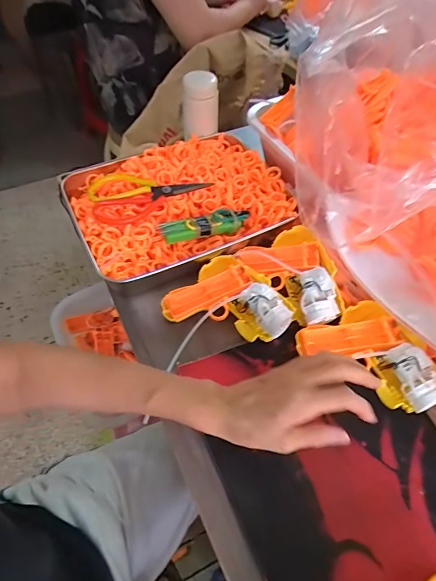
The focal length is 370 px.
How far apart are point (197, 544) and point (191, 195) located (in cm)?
85.3

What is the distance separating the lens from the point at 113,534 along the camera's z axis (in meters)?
0.425

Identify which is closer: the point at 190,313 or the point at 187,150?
the point at 190,313

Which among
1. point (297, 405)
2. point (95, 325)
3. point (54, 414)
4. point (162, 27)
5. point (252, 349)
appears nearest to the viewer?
point (297, 405)

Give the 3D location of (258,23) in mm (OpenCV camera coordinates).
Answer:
(122, -812, 1116)

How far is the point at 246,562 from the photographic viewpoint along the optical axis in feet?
1.129

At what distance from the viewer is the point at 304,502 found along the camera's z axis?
355mm

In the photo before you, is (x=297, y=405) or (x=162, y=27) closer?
(x=297, y=405)

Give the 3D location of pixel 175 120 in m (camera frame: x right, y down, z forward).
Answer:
(-0.108, -0.430, 0.926)

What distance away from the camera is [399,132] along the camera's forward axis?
0.472 meters

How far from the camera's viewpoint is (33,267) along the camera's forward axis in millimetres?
1417

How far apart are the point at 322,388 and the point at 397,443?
0.442 feet

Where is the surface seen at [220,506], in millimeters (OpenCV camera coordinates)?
(2, 213, 362)

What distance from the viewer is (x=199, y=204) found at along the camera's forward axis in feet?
1.792

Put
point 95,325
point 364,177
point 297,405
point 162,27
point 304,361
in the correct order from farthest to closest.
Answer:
point 162,27
point 95,325
point 364,177
point 304,361
point 297,405

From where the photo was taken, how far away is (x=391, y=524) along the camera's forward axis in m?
0.346

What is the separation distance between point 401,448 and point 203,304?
0.878ft

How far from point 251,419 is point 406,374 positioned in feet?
0.613

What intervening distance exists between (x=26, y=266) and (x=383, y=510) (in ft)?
4.683

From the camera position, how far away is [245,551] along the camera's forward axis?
0.346 meters

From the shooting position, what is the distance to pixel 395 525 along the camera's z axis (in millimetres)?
346

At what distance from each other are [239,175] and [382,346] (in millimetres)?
322

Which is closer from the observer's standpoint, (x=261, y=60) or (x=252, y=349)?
(x=252, y=349)
